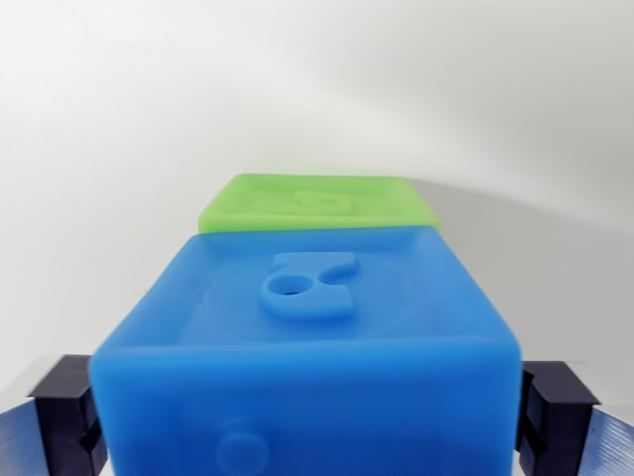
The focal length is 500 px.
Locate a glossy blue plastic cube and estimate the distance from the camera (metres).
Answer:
[307, 367], 0.064 metres

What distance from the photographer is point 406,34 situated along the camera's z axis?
14.6cm

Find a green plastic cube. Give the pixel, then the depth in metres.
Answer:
[317,203], 0.129 metres

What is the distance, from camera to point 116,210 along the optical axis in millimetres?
161

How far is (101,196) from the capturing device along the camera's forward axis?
0.159 m

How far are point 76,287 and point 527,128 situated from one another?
6.03 inches

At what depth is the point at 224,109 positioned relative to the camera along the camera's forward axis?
152 mm

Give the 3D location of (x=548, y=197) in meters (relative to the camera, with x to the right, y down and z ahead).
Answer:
(0.071, -0.013, 0.160)

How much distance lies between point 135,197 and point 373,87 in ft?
0.268

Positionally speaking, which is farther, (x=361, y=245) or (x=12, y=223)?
(x=12, y=223)

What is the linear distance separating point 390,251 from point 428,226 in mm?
14

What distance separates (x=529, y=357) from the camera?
0.576 ft

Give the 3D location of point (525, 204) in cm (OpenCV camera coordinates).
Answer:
(6.4, -1.1, 16.1)

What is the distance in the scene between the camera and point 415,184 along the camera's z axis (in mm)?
159

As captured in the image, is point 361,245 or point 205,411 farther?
point 361,245

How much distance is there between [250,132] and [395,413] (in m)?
0.109

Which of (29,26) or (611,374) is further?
(611,374)

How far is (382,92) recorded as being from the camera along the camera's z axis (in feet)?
0.495

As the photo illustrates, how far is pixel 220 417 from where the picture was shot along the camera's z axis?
2.59 inches
